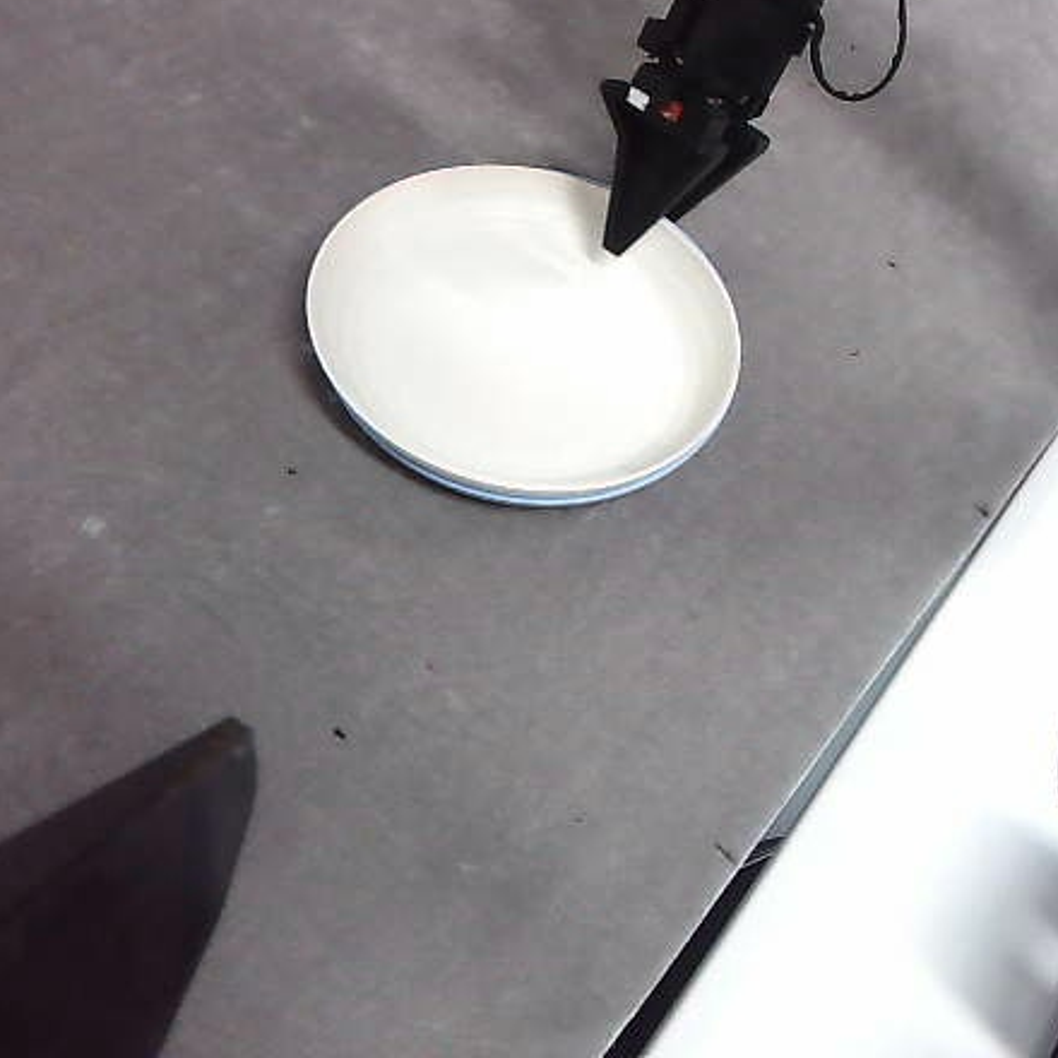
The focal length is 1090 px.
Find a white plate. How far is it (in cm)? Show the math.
Location: (535, 366)
Edge pixels: (311, 335), (736, 335)
Apparent size = 736 − 311 = 425 px
Actual size ≈ 20.0 cm
Distance = focal length × actual size / apparent size = 1090 × 20.0 / 425 = 51.3 cm
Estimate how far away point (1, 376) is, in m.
0.47
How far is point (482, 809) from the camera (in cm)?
42.1
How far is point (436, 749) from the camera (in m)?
0.43
